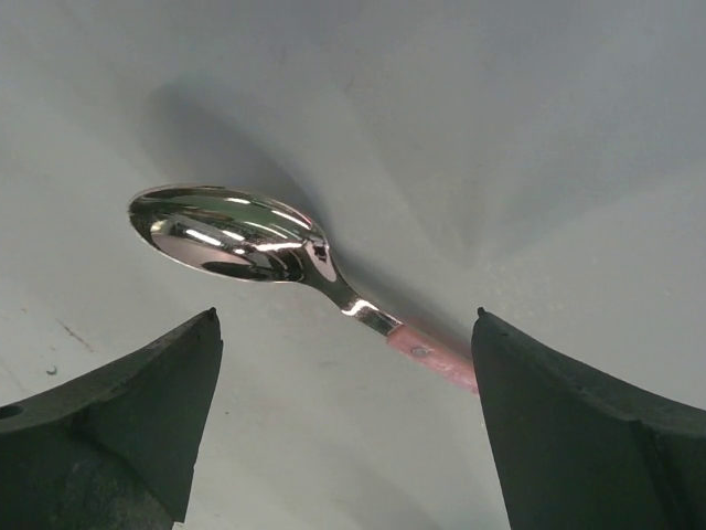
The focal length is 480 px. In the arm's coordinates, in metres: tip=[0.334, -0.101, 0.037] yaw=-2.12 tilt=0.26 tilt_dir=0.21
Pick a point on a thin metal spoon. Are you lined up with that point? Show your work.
Thin metal spoon: at (231, 232)
Going straight down, the gripper lands at: (358, 265)
Error right in the picture ~ -0.037 m
Error up in the picture ~ 0.023 m
Picture right, in the arm's axes = (cos(yaw), sin(yaw)) = (cos(-2.12), sin(-2.12)) = (-0.522, -0.853)
Picture up, in the arm's axes = (-sin(yaw), cos(yaw)) = (0.853, -0.522)
Move = error right * picture right + error up * picture up = -0.037 * (-0.522, -0.853) + 0.023 * (0.853, -0.522) = (0.039, 0.020) m
New position = tip + move = (0.334, -0.101) + (0.039, 0.020) = (0.373, -0.081) m
Distance to move = sqrt(0.039**2 + 0.020**2) = 0.044 m
Lined up (within 0.02 m)? 0.044 >= 0.02, so no
